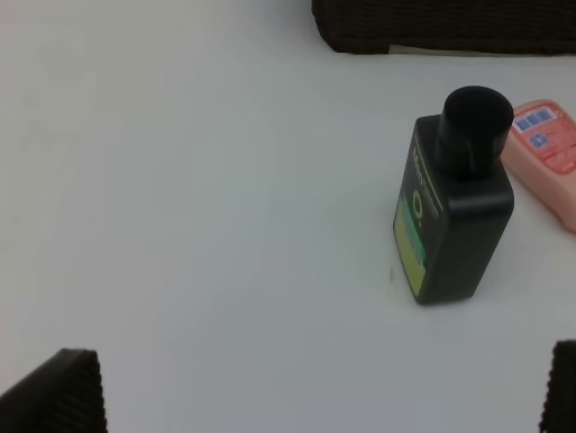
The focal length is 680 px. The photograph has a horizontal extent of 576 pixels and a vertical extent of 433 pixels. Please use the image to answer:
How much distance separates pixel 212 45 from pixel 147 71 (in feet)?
0.183

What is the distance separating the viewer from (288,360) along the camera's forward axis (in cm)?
38.5

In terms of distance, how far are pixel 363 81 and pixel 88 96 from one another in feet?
0.668

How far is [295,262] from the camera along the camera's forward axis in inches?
16.61

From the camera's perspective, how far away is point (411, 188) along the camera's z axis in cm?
37.9

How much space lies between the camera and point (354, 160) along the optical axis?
0.469 m

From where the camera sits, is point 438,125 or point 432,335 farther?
point 432,335

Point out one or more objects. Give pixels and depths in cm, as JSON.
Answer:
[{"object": "bottle", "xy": [456, 209], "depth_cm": 32.8}]

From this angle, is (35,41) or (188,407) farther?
(35,41)

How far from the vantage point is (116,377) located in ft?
1.243

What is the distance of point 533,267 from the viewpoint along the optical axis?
1.385 feet

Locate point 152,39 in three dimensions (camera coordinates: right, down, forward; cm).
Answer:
(-10.7, -13.9, 53.7)

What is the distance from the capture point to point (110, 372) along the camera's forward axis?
1.248ft

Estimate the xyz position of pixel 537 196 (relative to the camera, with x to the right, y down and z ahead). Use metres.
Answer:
(0.166, -0.014, 0.452)

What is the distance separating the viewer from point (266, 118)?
0.491 metres

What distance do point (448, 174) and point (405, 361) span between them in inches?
4.53

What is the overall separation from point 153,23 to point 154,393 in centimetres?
30.7

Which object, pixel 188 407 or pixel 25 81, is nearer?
pixel 188 407
